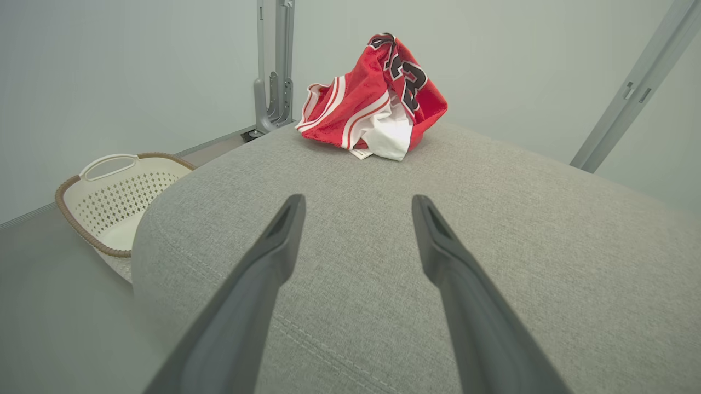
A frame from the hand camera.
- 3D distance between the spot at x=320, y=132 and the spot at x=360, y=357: 0.237 metres
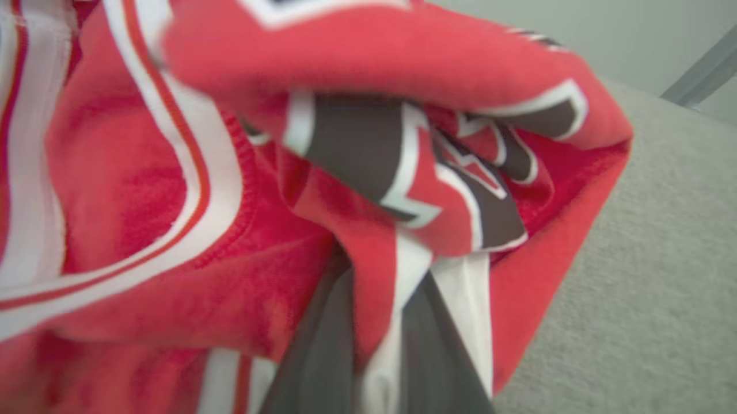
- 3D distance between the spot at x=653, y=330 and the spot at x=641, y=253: 0.030 metres
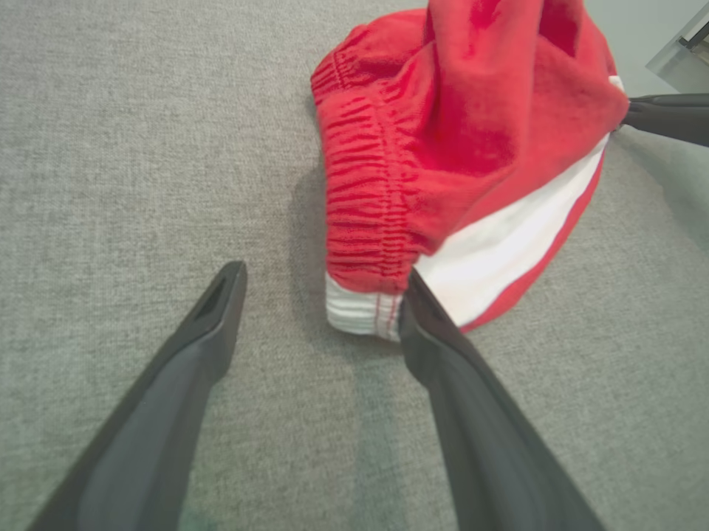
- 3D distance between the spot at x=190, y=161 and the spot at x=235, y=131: 0.023 metres
